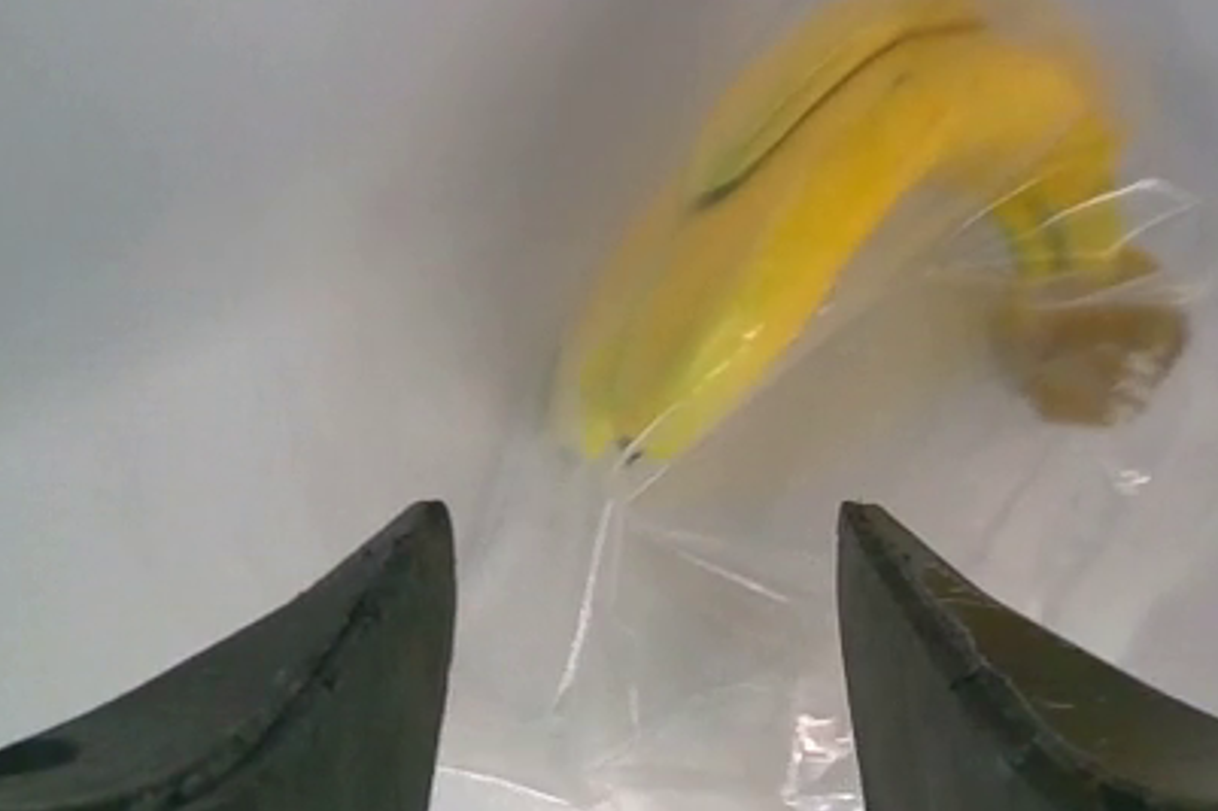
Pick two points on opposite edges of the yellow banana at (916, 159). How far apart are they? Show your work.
Actual size ≈ 12.6 cm
Opposite edges: (591, 297), (1094, 84)
Size in pixels = sqrt((1094 - 591)^2 + (297 - 84)^2) = 546 px
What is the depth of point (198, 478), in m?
0.236
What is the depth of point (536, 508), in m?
0.270
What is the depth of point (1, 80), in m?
0.225
